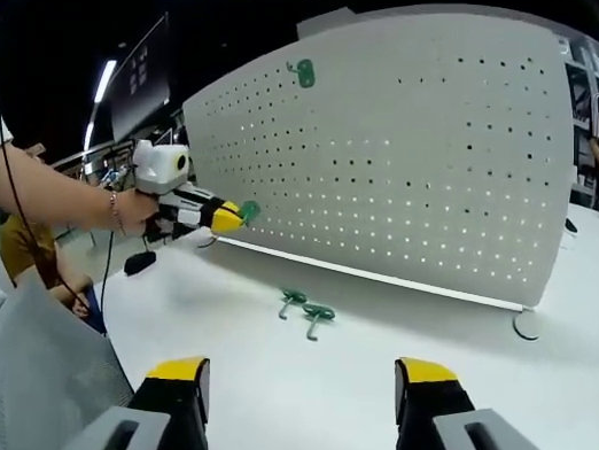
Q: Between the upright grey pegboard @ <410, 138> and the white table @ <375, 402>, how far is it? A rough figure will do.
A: Around 288 mm.
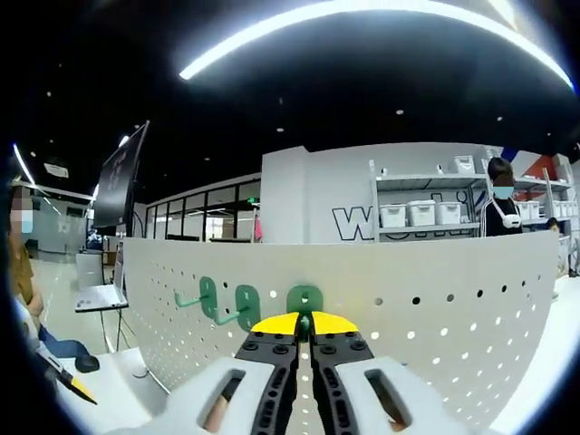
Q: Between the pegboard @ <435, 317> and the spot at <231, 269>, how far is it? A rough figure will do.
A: Around 167 mm.
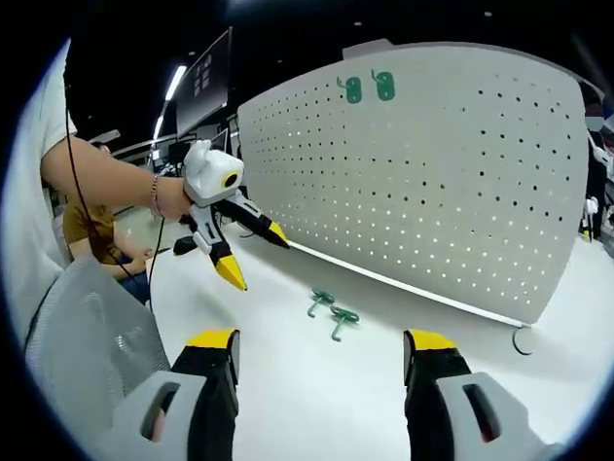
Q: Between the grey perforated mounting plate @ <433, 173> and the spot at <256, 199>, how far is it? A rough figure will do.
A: Around 448 mm.
